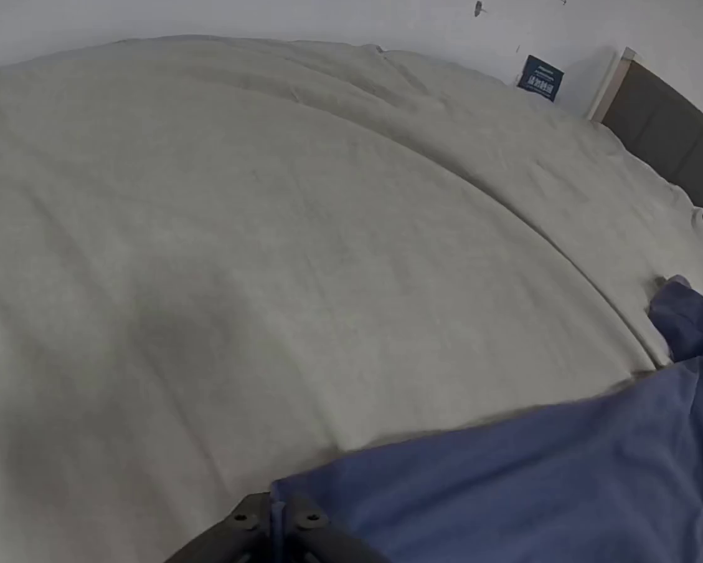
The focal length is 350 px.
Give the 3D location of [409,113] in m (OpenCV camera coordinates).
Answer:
(0.067, -0.179, 0.357)

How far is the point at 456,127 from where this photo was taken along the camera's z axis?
371mm

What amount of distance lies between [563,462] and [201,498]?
0.16 meters

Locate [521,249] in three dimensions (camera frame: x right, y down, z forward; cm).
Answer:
(12.0, -2.5, 23.6)

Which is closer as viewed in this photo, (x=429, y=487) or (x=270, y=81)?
(x=429, y=487)

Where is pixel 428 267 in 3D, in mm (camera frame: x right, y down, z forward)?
(42, -8, 193)

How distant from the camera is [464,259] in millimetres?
207

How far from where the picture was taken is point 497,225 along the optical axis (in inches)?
9.64

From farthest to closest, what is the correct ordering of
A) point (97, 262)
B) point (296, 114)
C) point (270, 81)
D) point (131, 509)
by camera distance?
point (270, 81) → point (296, 114) → point (97, 262) → point (131, 509)

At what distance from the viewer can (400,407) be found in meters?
0.14

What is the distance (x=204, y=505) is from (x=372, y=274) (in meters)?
0.13

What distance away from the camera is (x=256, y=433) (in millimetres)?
113

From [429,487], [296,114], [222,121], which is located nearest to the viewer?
[429,487]

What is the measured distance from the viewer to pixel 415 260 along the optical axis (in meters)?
0.19

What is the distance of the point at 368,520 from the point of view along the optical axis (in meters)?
0.10

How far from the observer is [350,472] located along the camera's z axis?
113mm

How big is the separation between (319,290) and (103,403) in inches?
4.07

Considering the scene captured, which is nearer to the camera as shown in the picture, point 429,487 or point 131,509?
point 131,509

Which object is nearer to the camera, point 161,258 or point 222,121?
point 161,258

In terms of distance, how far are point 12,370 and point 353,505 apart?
0.473 feet

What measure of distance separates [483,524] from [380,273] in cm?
12.3

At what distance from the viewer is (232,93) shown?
291 mm

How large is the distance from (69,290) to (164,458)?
0.09 metres
